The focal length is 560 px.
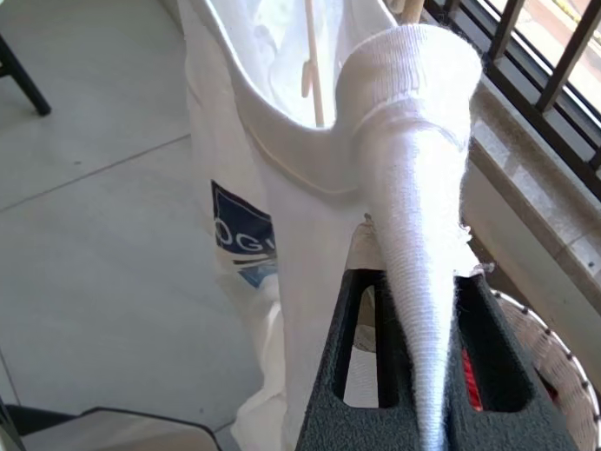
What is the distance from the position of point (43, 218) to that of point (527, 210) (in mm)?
916

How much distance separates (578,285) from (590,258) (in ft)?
0.148

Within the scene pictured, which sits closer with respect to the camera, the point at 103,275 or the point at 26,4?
the point at 103,275

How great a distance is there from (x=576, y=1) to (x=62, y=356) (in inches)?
40.17

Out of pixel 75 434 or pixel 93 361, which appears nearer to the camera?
pixel 75 434

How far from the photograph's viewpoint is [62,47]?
1418 millimetres

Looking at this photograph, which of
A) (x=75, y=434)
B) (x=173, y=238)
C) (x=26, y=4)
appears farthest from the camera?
(x=26, y=4)

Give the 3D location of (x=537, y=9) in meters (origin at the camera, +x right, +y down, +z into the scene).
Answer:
(0.381, -0.347, 0.885)

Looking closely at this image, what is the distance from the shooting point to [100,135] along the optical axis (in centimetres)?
128.0

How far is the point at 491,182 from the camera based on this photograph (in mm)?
931

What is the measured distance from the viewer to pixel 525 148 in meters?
0.916

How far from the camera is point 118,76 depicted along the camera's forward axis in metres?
1.372

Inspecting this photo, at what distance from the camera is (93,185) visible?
1211mm

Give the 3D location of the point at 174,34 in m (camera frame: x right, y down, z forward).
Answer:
(-0.304, -0.467, 1.452)

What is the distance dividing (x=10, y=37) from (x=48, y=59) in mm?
120

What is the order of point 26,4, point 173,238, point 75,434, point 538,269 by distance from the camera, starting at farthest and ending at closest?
1. point 26,4
2. point 173,238
3. point 538,269
4. point 75,434

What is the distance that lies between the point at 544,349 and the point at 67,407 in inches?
30.61

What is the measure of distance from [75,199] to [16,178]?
13.7cm

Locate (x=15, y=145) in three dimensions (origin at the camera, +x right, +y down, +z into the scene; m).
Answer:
(-0.595, -0.166, 1.265)

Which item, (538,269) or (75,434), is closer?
(75,434)

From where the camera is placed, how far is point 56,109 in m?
1.317

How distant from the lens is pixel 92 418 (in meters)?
0.735

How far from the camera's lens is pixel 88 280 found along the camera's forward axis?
1.099 metres
